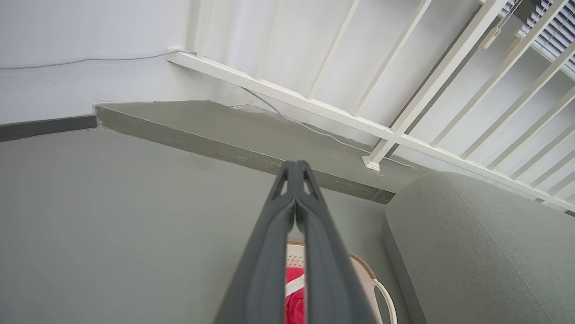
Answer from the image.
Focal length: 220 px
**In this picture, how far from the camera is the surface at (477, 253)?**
41.2 cm

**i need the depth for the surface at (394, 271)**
64.2 cm

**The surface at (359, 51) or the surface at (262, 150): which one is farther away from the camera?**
the surface at (359, 51)

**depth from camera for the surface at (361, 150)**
100.9 cm

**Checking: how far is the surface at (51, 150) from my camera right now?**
52.0 cm

